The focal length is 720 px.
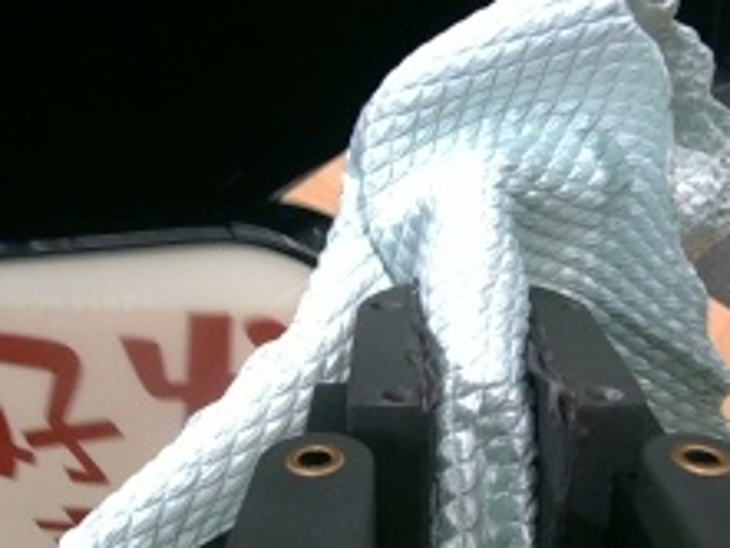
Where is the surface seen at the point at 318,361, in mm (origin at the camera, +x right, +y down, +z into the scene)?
(-6, 12, 96)

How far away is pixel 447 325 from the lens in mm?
88

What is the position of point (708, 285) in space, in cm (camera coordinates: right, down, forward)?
(57.5, 1.9, 116.7)

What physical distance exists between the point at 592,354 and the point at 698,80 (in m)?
0.054

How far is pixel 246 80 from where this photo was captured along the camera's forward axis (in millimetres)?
1263

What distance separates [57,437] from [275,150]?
1230mm

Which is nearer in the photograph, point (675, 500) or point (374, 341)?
point (675, 500)

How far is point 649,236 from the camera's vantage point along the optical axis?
99 mm

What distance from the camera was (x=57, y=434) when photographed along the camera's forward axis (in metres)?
0.162

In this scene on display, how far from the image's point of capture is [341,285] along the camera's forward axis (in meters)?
0.100

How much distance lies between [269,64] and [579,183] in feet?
4.068

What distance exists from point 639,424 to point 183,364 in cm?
9.1

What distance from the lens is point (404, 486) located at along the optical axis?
7.5 cm

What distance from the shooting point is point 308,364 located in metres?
0.096

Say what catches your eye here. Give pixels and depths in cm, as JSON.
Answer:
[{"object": "cloth", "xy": [536, 193], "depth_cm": 9.8}]

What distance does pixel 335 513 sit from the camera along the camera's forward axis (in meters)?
0.061

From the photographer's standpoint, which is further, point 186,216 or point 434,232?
point 186,216

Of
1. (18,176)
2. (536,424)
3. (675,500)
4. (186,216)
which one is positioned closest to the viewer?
(675,500)
